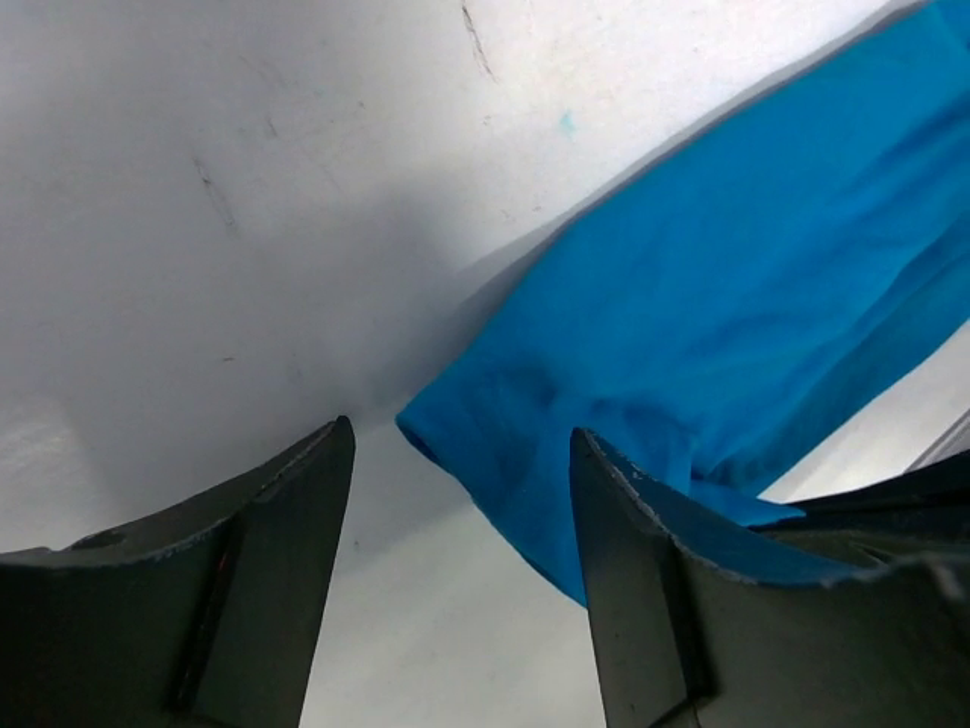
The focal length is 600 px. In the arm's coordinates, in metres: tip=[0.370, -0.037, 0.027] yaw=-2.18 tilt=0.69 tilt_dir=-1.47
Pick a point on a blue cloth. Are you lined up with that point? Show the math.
Blue cloth: pixel (716, 317)
Going straight down, the gripper lands at: (443, 423)
Error right in the image: about 0.105 m
Error up in the image: about 0.009 m
Image right, in the arm's axes = (cos(yaw), sin(yaw)) = (cos(-2.18), sin(-2.18)) = (-0.572, -0.820)
Image up, in the arm's axes = (-sin(yaw), cos(yaw)) = (0.820, -0.572)
Move = error right * image right + error up * image up = 0.105 * (-0.572, -0.820) + 0.009 * (0.820, -0.572) = (-0.053, -0.091) m
Goal = tip + move = (0.370, -0.037) + (-0.053, -0.091) = (0.317, -0.128) m
Length of the move = sqrt((-0.053)^2 + (-0.091)^2) = 0.105 m
Lined up (within 0.02 m)? 0.105 >= 0.02, so no
